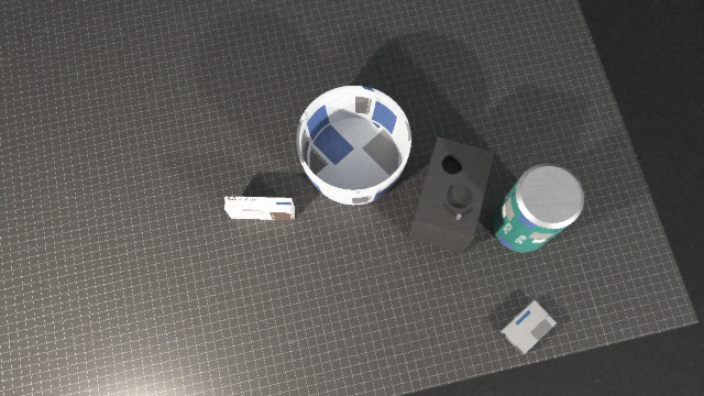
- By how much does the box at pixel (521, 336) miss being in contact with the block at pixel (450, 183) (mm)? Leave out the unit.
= 90
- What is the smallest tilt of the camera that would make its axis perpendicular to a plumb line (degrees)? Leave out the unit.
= 74
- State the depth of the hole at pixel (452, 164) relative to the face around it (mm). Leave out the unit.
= 21
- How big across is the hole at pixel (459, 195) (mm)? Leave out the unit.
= 27
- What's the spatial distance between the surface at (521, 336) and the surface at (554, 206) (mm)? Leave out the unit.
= 158
